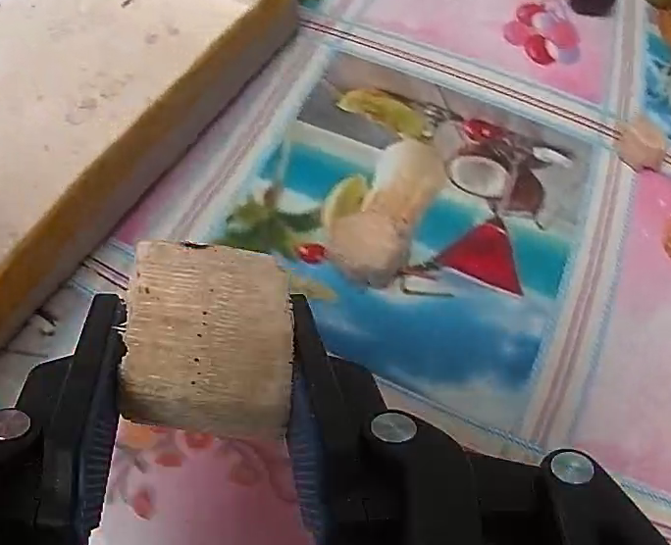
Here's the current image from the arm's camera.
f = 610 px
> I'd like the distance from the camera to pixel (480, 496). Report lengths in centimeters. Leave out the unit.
7.8
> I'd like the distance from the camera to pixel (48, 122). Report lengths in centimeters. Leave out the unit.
23.4
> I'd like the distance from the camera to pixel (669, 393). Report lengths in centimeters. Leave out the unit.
19.4
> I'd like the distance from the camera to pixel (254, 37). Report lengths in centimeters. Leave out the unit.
22.3
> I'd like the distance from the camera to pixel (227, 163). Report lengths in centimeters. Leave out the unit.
23.1
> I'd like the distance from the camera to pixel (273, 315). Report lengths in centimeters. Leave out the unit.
10.6
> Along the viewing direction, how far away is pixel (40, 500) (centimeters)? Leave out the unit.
6.5
